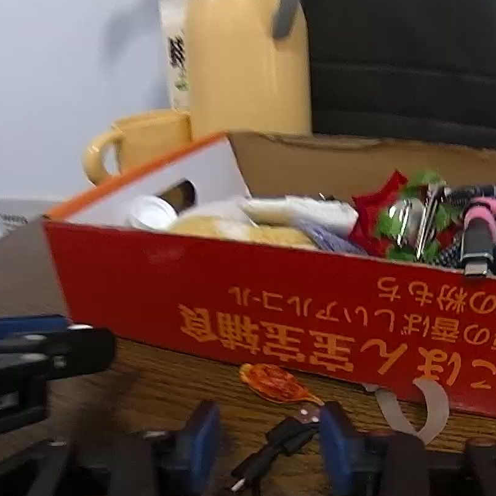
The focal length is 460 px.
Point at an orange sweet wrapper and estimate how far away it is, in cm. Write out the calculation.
Position in the image: (277, 386)
Endpoints: (241, 365), (305, 401)
Apparent size = sqrt((305 - 241)^2 + (401 - 365)^2) = 73 px
Real size: about 3.3 cm
Depth = focal length * real size / apparent size = 460 * 3.3 / 73 = 20.8 cm
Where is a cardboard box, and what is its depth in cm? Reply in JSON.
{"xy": [356, 319], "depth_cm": 18.3}
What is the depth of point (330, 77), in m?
0.53
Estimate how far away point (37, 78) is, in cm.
86.3
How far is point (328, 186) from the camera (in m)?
0.40
